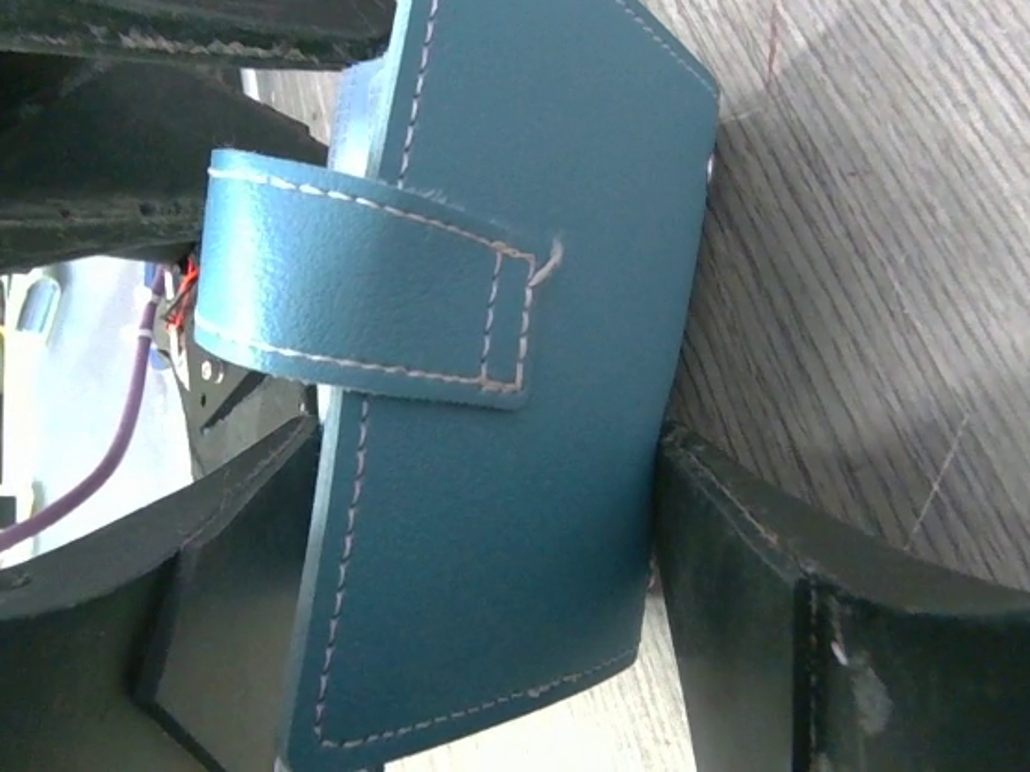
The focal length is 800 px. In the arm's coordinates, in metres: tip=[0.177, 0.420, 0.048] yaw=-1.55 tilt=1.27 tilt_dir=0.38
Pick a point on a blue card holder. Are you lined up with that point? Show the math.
Blue card holder: pixel (447, 273)
Going straight down, the gripper lands at: (610, 446)
Offset right in the picture ≈ 0.043 m, ignoring height (the point only appears left of the landing spot because of the viewpoint)
Offset up in the picture ≈ 0.012 m
Picture right, in the arm's axes = (cos(yaw), sin(yaw)) = (cos(-1.55), sin(-1.55)) = (0.021, -1.000)
Picture up, in the arm's axes = (-sin(yaw), cos(yaw)) = (1.000, 0.021)
Move = offset right × picture right + offset up × picture up = 0.043 × (0.021, -1.000) + 0.012 × (1.000, 0.021) = (0.013, -0.043) m
Goal = tip + move = (0.177, 0.420) + (0.013, -0.043) = (0.190, 0.377) m
Length of the move = √(0.013² + (-0.043)²) = 0.045 m
Lined up (within 0.02 m)? 0.045 ≥ 0.02, so no
